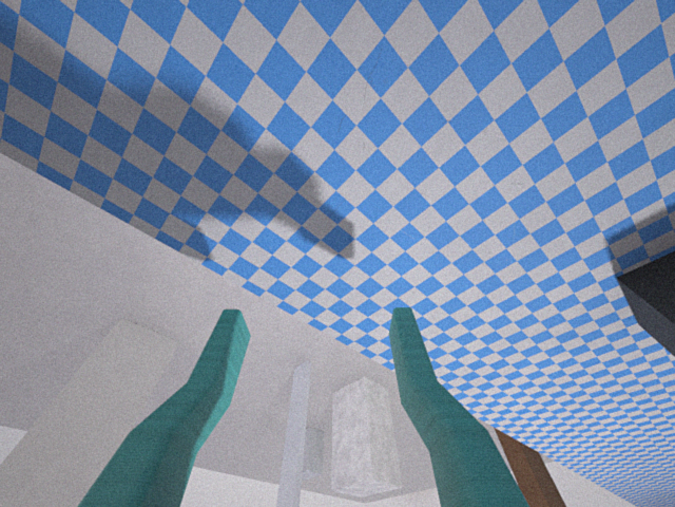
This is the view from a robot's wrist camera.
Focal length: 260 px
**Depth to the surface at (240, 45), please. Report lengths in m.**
0.087m.

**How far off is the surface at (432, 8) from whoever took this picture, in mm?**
81mm.

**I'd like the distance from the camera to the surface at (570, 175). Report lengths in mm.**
114mm.

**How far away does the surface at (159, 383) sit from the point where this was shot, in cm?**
200.3cm.

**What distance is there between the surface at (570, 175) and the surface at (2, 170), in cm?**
167.5cm.

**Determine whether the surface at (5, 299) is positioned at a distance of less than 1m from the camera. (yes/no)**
No.

